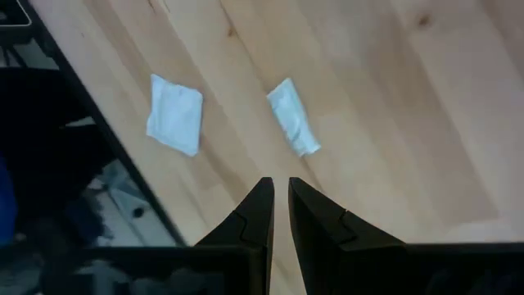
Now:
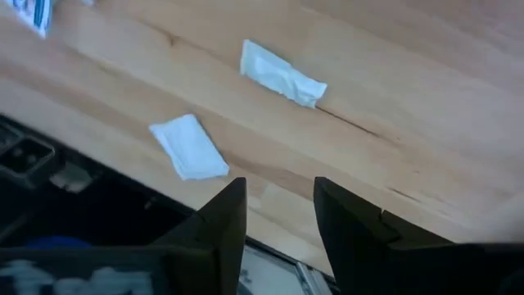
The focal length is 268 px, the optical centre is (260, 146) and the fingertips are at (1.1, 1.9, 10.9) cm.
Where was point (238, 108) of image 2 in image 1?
[242, 116]
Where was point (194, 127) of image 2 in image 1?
[193, 103]
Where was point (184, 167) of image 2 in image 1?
[158, 127]
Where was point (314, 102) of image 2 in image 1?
[303, 153]
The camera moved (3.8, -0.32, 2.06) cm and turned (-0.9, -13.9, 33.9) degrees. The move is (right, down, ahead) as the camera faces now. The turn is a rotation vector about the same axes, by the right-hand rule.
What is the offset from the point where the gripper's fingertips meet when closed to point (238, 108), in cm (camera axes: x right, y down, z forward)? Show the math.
Match in image 1: (242, 116)
Lens distortion: small
Without the rotation = (242, 116) rotated by (0.9, 13.9, -33.9) degrees = (289, 108)
Parallax in x = 289 - 238 = 51 px
Pixels from centre = 289 - 260 = 29 px
Depth = (focal length × move right - pixels from centre × move ahead) / parallax = (268 × 3.8 - 29 × 2.06) / 51 = (1018.4 - 59.74) / 51 = 958.66 / 51 = 18.8 cm
Right of the camera = (x - centre x) × depth / focal length = (238 - 260) × 18.8 / 268 = -1.5 cm
Down from the camera = (y - centre y) × depth / focal length = (108 - 146) × 18.8 / 268 = -2.7 cm
From the fingertips = (right, down, depth) - fingertips = (-1.5, -2.7, 18.8) - (1.1, 1.9, 10.9) = (-2.6, -4.6, 7.9) cm
Between the fingers? no
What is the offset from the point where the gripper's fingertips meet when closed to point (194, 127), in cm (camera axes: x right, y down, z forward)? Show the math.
Match in image 1: (193, 103)
Lens distortion: small
Without the rotation = (193, 103) rotated by (0.9, 13.9, -33.9) degrees = (243, 125)
Parallax in x = 243 - 194 = 49 px
Pixels from centre = 243 - 260 = -17 px
Depth = (focal length × move right - pixels from centre × move ahead) / parallax = (268 × 3.8 - (-17) × 2.06) / 49 = (1018.4 - (-35.02)) / 49 = 1053.42 / 49 = 21.5 cm
Right of the camera = (x - centre x) × depth / focal length = (194 - 260) × 21.5 / 268 = -5.3 cm
Down from the camera = (y - centre y) × depth / focal length = (127 - 146) × 21.5 / 268 = -1.5 cm
From the fingertips = (right, down, depth) - fingertips = (-5.3, -1.5, 21.5) - (1.1, 1.9, 10.9) = (-6.4, -3.4, 10.6) cm
Between the fingers? no
